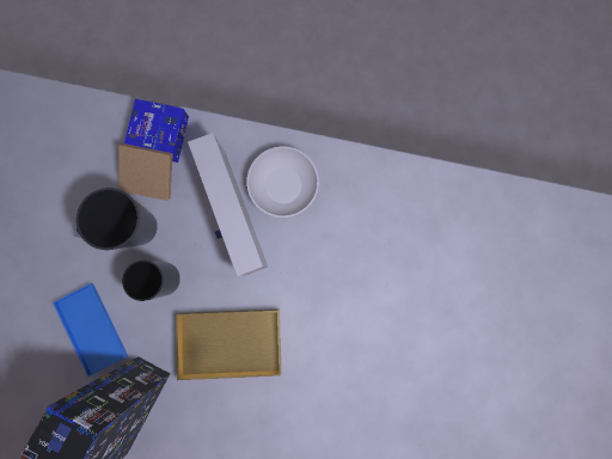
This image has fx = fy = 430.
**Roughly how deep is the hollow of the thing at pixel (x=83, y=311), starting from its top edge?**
8 millimetres

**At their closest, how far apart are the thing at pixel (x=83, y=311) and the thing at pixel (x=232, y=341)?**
79 millimetres

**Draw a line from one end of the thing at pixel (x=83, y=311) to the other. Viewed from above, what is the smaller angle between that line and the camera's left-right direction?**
62°

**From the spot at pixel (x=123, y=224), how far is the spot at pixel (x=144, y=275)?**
88 millimetres

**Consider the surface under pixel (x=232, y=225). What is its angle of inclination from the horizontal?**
0°

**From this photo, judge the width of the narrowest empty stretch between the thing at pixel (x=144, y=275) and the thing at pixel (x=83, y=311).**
70 millimetres

